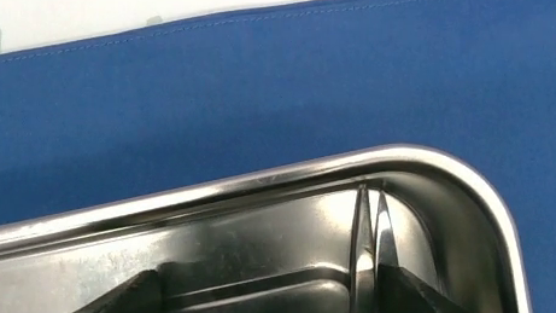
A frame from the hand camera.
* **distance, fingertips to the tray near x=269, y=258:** 0.3 in
